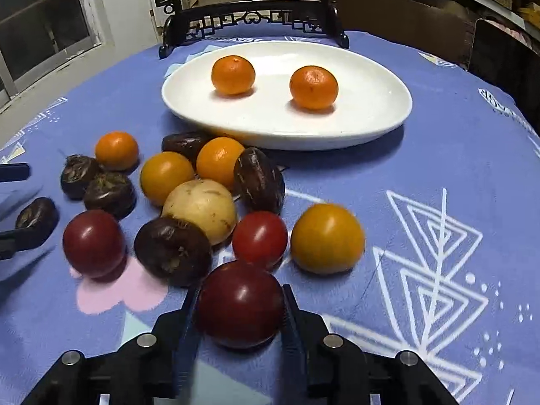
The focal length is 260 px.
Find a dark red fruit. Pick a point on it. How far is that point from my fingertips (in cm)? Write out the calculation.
Where the fingertips would meet: at (243, 297), depth ≈ 12.9 cm
Dark red fruit: at (239, 304), depth ≈ 9.5 cm
Forward = object depth - fingertip depth = 9.5 - 12.9 = -3.4 cm
Right of the fingertips ≈ -0.2 cm
Down from the fingertips ≈ -0.7 cm
Total distance = √(forward² + right² + down²) = √((-3.4)² + (-0.2)² + (-0.7)²) = 3.5 cm
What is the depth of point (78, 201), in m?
0.192
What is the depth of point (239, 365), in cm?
10.9
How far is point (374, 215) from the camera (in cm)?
15.4
